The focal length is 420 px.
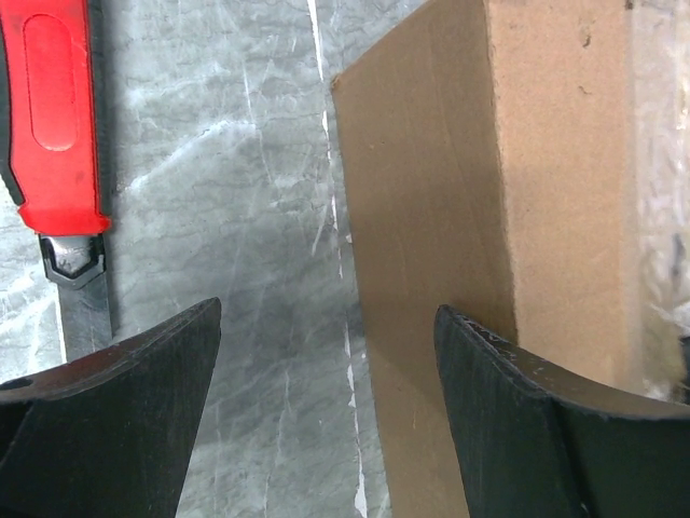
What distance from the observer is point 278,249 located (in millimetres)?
195

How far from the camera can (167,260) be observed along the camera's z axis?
17.6cm

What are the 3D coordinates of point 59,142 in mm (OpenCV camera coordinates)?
(-96, -40, 141)

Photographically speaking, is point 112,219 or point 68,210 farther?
point 112,219

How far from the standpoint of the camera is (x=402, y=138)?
0.15m

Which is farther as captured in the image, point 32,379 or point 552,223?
point 552,223

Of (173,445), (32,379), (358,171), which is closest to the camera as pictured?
(32,379)

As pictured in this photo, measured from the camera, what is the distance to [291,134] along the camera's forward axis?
19.4 centimetres

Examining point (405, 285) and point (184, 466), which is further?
point (405, 285)

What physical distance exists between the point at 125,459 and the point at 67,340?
100mm

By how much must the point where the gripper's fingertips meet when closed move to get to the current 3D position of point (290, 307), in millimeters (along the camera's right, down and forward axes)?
(-19, 4, 50)

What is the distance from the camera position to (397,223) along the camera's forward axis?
167 mm

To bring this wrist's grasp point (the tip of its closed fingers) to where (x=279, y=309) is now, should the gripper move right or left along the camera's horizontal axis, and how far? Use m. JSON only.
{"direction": "left", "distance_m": 0.024}

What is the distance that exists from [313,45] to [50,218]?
0.434 feet

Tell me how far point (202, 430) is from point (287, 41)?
17.8 cm

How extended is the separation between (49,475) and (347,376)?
15.9 cm

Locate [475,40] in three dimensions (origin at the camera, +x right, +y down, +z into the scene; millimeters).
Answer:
(35, -59, 111)

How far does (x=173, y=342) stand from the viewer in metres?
0.11

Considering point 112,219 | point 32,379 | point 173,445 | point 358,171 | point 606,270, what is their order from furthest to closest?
point 358,171
point 112,219
point 606,270
point 173,445
point 32,379

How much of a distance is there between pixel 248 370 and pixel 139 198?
8.8 cm

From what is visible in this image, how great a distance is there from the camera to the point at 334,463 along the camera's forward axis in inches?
8.44

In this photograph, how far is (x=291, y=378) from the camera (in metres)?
0.20

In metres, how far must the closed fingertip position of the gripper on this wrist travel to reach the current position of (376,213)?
0.05

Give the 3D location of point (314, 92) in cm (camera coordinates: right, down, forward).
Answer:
(-1.4, -7.9, 19.7)

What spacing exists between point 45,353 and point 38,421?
12.1cm

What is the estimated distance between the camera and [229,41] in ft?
0.59

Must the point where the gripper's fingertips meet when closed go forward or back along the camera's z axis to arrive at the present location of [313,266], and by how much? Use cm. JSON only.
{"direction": "forward", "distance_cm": 5.3}
